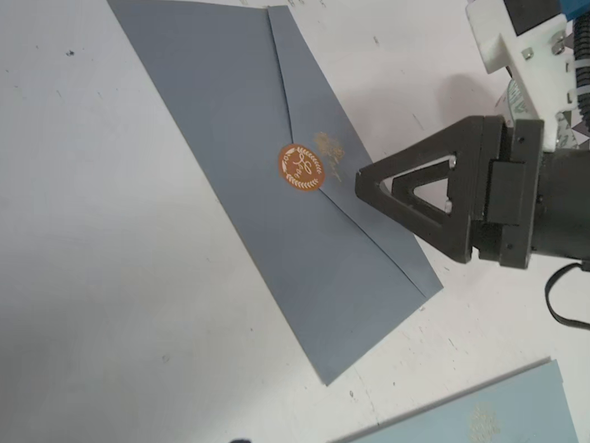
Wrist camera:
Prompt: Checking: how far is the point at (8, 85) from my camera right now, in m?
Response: 0.21 m

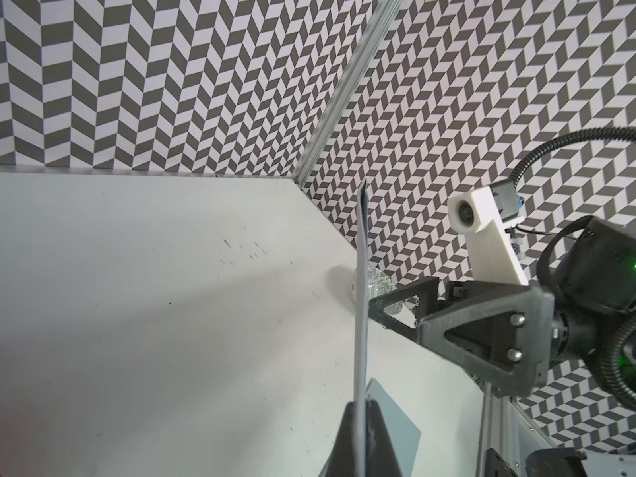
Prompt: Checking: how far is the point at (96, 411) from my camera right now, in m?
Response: 0.25 m

